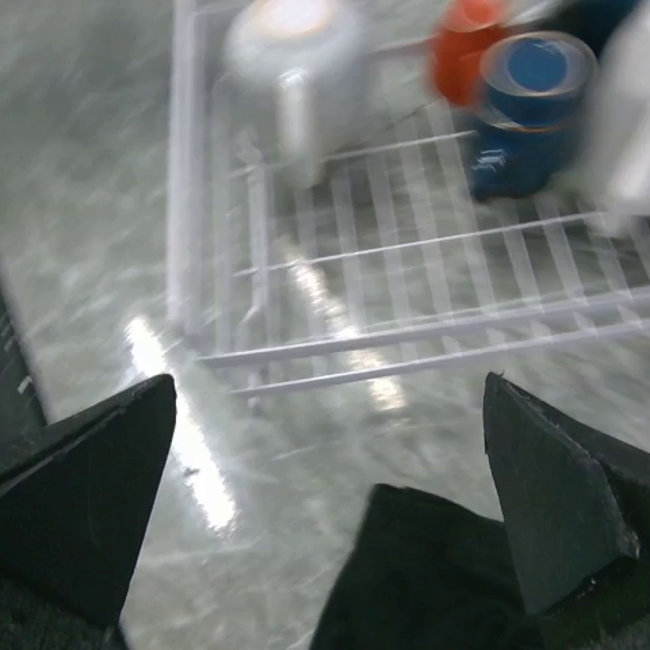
### How about the small blue cup at pixel <538, 73>, does it exceed 10 cm across? True or false?
false

